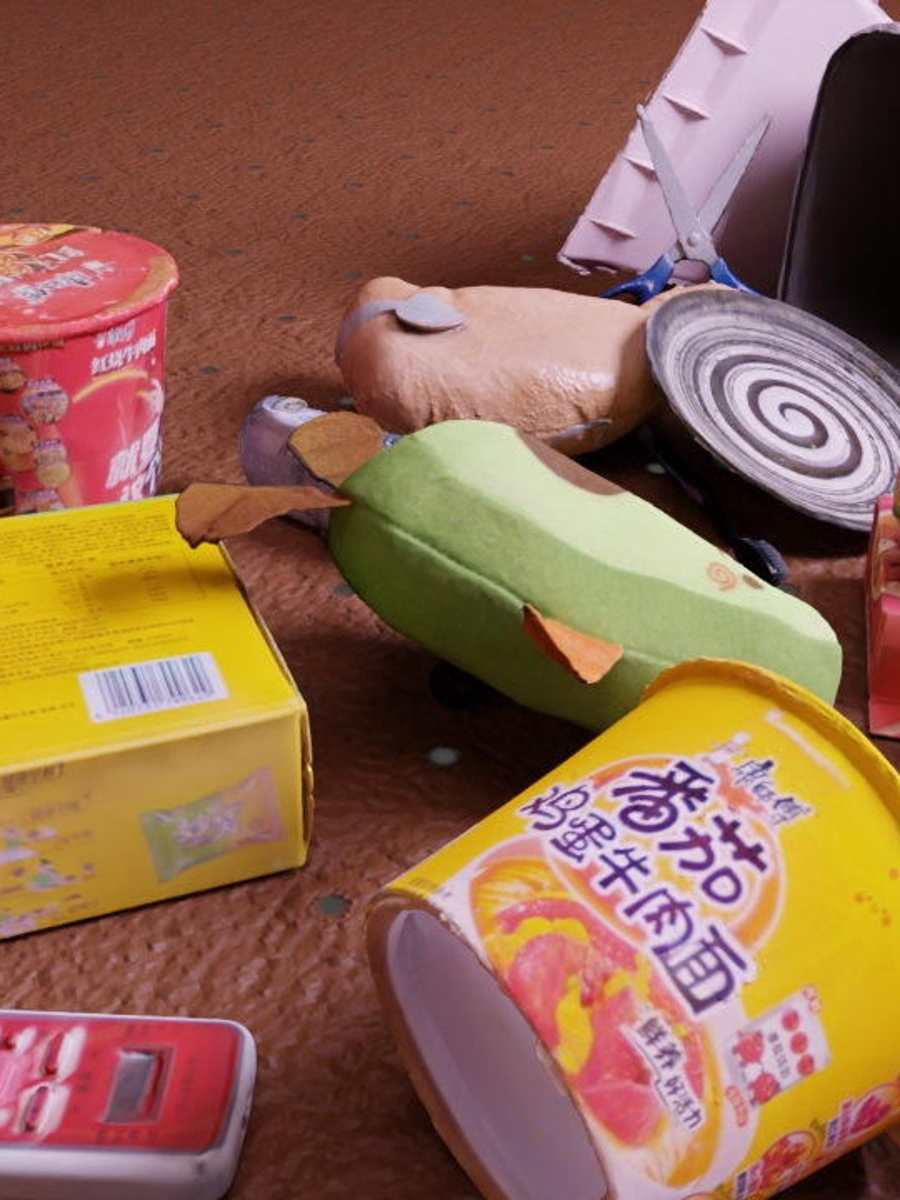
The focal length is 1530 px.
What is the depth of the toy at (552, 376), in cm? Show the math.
Opposite edges: (339, 366), (717, 287)
Real size: about 20.1 cm
Apparent size = sqrt((717 - 339)^2 + (366 - 287)^2) = 386 px
Distance from the camera = focal length * real size / apparent size = 1530 * 20.1 / 386 = 79.7 cm
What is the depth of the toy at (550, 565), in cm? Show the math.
Opposite edges: (256, 410), (836, 696)
Real size: about 23.6 cm
Apparent size = sqrt((836 - 256)^2 + (696 - 410)^2) = 647 px
Distance from the camera = focal length * real size / apparent size = 1530 * 23.6 / 647 = 55.8 cm
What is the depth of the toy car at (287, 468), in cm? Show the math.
Opposite edges: (296, 396), (296, 523)
Real size: about 5.7 cm
Apparent size = 523 - 396 = 127 px
Distance from the camera = focal length * real size / apparent size = 1530 * 5.7 / 127 = 68.7 cm
